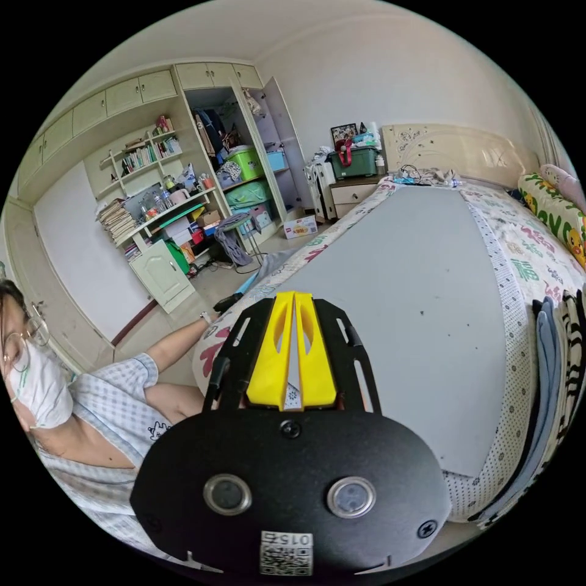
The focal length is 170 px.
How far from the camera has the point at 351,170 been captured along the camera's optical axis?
1.638m

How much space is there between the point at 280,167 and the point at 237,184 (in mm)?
914

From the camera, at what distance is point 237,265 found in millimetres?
1989

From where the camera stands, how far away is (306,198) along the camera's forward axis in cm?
264.5

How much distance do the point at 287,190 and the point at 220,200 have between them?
1.345m

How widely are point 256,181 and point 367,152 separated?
150.6 centimetres

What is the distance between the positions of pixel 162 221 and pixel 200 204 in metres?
0.500

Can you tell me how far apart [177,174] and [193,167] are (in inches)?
12.74

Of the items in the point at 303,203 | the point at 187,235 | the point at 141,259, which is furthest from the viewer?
the point at 303,203

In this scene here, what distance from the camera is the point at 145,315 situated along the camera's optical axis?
1.955m

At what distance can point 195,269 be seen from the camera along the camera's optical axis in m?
2.316

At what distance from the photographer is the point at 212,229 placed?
188.3 cm

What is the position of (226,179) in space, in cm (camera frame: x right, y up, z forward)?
(-88.2, 151.9, 181.8)

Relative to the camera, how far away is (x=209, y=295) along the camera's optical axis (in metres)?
1.735

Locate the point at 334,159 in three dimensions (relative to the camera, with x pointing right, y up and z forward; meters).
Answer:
(0.482, 1.662, 1.652)

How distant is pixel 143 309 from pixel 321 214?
287.0 cm

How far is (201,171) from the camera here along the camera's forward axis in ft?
5.372

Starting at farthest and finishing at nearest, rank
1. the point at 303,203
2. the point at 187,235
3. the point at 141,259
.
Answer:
the point at 303,203 > the point at 187,235 > the point at 141,259

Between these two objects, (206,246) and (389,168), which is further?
(206,246)

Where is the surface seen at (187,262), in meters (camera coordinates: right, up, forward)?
(-1.381, 0.446, 1.939)

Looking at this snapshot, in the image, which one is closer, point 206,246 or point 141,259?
point 141,259

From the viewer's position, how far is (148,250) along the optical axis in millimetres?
1390
